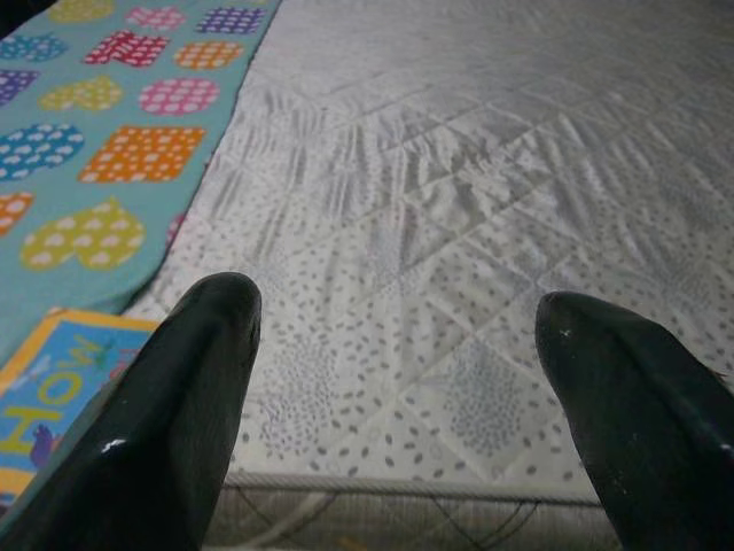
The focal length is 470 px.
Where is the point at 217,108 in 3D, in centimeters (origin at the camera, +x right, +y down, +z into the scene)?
(-23.8, -26.3, 71.5)

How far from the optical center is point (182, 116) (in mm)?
695

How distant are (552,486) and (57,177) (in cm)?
64.8

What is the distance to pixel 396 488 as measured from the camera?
1.106 feet

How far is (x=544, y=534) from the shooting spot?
0.333 meters

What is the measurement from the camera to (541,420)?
14.69 inches

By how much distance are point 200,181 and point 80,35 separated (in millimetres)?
561

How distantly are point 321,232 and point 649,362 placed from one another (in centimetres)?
47.0

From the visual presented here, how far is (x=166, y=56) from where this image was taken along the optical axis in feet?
2.732

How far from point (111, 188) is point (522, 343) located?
0.510 metres

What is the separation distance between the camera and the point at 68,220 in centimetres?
52.6

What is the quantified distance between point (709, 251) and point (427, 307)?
1.103 feet

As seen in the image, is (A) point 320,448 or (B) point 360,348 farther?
(B) point 360,348

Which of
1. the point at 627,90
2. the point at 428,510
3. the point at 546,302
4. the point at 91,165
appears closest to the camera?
the point at 546,302

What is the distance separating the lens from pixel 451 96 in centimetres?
75.5

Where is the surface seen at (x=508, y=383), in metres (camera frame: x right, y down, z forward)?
(0.117, 0.090, 0.395)

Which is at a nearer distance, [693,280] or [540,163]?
[693,280]

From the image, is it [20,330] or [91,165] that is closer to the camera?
[20,330]

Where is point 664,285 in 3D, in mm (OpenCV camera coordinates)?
(304, 7, 477)

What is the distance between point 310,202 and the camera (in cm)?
56.0

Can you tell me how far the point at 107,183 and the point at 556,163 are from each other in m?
0.587

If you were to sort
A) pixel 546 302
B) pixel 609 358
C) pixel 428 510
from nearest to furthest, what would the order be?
pixel 609 358 < pixel 546 302 < pixel 428 510

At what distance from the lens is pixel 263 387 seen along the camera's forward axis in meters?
0.390
